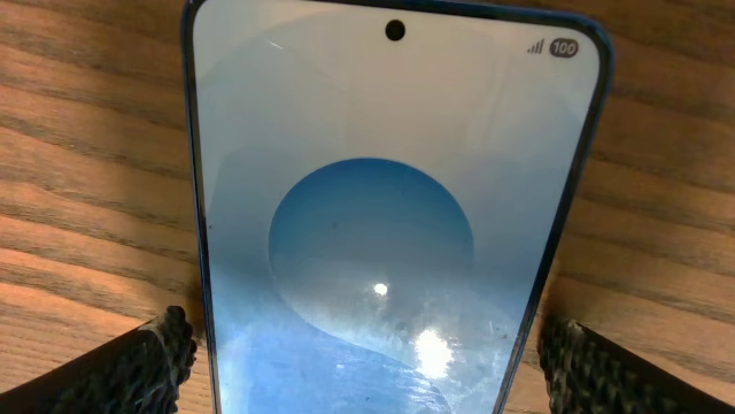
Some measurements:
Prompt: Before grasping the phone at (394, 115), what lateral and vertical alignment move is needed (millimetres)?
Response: right by 5 millimetres, up by 57 millimetres

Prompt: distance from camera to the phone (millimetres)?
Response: approximately 68 millimetres

